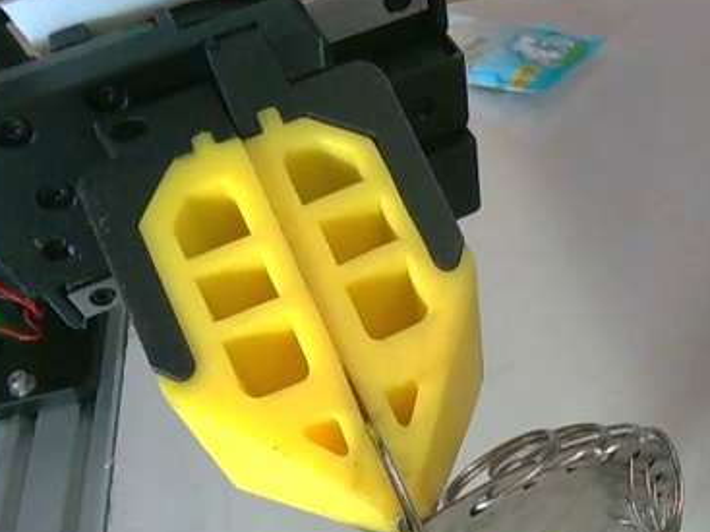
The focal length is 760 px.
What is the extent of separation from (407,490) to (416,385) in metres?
0.015

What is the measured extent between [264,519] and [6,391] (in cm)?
16.4

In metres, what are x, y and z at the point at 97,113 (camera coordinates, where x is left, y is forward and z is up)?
(0.044, 0.137, 0.026)

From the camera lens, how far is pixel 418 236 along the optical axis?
118 mm

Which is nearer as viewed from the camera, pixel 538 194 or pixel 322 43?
pixel 322 43

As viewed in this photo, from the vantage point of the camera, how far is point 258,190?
4.75 inches

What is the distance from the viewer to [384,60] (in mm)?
161

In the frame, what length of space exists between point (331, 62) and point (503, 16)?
0.541 meters

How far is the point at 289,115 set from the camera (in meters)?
0.128

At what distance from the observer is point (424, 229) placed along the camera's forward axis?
0.389 ft

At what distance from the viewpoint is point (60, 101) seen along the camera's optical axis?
0.134 metres

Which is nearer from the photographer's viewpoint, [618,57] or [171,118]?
[171,118]

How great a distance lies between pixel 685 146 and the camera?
45.9cm

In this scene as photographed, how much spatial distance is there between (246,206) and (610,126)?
16.57 inches

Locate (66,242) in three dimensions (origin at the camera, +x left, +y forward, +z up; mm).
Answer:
(56, 155, 4)

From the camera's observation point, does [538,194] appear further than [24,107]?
Yes

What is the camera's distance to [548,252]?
16.20 inches

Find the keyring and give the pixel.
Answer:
(583, 488)
